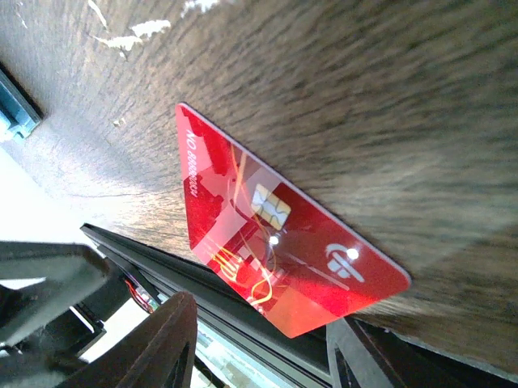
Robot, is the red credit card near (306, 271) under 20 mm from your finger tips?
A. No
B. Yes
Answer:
A.
